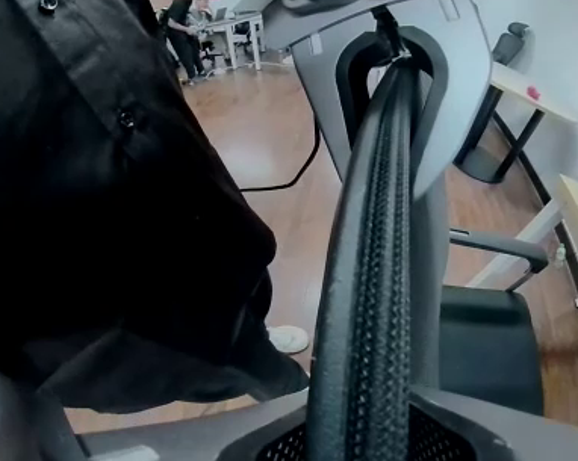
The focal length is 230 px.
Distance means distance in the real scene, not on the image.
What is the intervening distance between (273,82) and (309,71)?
11.032ft

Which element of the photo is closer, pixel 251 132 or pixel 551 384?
pixel 551 384

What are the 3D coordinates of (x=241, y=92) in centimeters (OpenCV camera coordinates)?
(-65.2, -166.6, 278.2)

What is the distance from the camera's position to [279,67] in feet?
10.928

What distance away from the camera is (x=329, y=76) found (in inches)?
4.19

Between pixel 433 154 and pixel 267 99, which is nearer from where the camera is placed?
pixel 433 154

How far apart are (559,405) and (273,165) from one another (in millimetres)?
2443

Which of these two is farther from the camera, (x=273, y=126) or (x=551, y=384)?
(x=273, y=126)

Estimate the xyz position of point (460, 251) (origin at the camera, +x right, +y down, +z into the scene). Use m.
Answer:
(1.016, 0.097, 1.105)

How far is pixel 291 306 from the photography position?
1118mm

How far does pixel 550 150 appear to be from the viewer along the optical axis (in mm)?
1145

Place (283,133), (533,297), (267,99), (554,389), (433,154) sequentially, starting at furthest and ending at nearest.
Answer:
(267,99) → (283,133) → (533,297) → (554,389) → (433,154)

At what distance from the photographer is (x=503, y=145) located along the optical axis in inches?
67.31

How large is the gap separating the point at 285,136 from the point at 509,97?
263.7 centimetres

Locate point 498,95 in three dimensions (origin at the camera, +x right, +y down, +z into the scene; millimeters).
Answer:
(1449, -1141, 1167)

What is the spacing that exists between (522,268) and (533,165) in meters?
1.312

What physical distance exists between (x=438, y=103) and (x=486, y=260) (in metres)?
1.483

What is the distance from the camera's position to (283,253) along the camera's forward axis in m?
1.300

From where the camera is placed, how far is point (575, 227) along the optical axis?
291 millimetres

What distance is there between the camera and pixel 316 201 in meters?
1.484

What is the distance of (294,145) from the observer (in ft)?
6.259

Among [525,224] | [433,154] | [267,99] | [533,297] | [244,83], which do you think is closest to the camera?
[433,154]

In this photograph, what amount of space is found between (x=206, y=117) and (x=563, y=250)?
3502 mm
